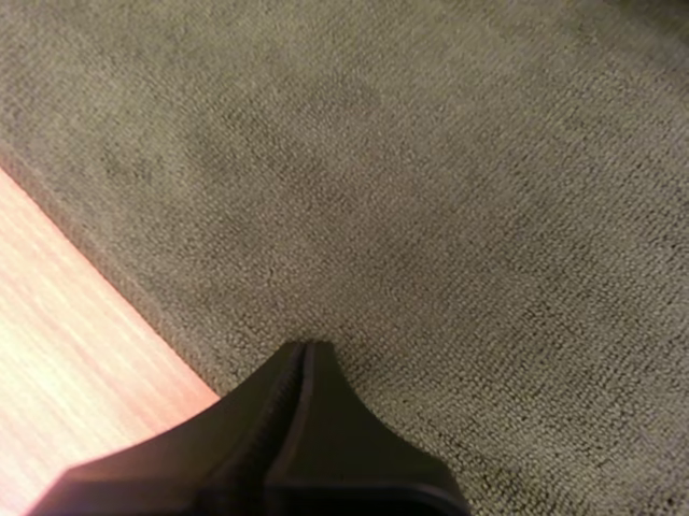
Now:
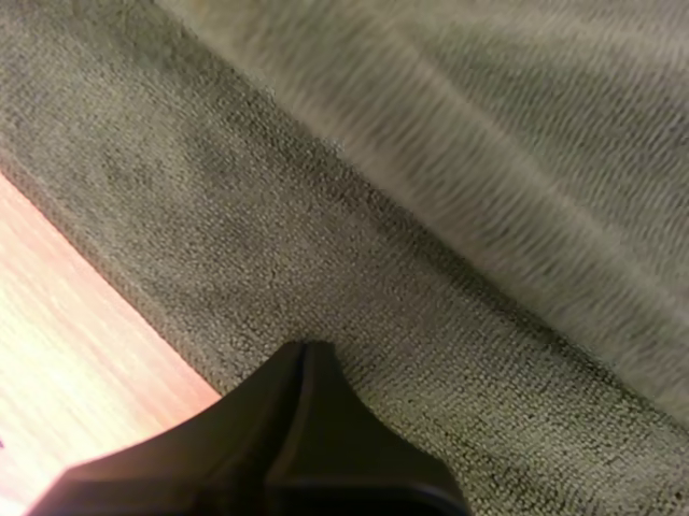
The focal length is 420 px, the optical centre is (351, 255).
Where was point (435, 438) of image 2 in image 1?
[429, 438]
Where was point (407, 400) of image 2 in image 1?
[402, 400]
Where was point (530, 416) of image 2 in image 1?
[523, 418]
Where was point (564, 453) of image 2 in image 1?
[556, 455]
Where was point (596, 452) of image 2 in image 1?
[588, 454]
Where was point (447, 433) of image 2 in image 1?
[440, 434]
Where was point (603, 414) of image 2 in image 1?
[595, 417]
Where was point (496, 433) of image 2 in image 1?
[489, 435]
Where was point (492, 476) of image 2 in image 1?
[484, 477]
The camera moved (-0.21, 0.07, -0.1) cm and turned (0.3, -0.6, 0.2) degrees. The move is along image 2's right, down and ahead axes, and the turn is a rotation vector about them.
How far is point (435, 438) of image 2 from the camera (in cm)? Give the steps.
Match in image 1: (429, 438)
Lens distortion: small
Without the rotation = (429, 438) rotated by (-0.3, 0.6, -0.2) degrees = (434, 441)
Shift in y = 441 - 438 = 3 px, too small to triangulate
Estimated depth ≈ 16.1 cm
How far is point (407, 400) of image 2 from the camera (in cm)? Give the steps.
Match in image 1: (402, 400)
Lens distortion: small
Without the rotation = (402, 400) rotated by (-0.3, 0.6, -0.2) degrees = (407, 402)
Shift in y = 402 - 400 = 2 px, too small to triangulate
Estimated depth ≈ 16.3 cm
